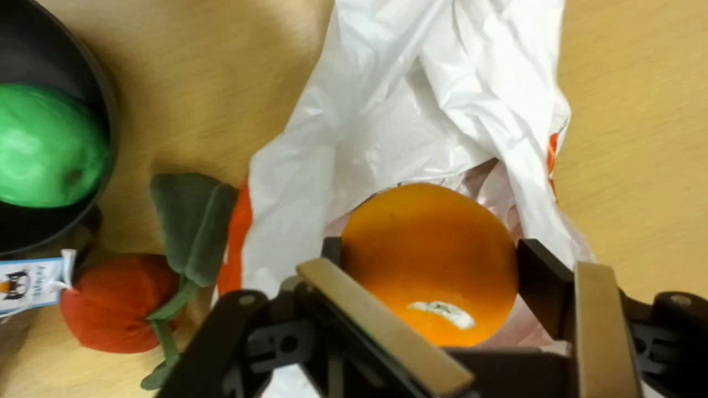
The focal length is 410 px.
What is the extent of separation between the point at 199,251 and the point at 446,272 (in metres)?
0.23

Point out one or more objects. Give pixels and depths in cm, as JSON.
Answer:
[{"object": "orange ball", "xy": [428, 237], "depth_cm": 14.3}]

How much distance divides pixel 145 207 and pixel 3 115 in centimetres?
11.9

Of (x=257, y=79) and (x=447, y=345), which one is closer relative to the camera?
(x=447, y=345)

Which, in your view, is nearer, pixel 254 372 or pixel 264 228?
pixel 254 372

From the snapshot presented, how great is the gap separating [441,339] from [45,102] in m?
0.27

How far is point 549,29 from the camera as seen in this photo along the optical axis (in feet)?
0.95

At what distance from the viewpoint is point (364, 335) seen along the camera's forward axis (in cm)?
8.9

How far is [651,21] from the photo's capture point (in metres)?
0.37

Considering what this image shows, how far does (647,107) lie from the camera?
39.1 centimetres

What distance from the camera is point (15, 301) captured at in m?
0.26

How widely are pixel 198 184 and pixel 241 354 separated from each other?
253 millimetres

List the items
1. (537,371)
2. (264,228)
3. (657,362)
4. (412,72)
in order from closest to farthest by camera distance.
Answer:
(537,371), (657,362), (264,228), (412,72)

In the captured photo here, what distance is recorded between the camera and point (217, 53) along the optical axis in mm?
314

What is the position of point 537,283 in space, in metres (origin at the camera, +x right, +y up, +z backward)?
(0.065, -0.029, -0.145)

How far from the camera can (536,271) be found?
0.15 metres

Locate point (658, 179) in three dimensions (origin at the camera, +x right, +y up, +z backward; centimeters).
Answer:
(30.9, 2.2, -41.5)

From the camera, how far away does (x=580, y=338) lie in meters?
0.09
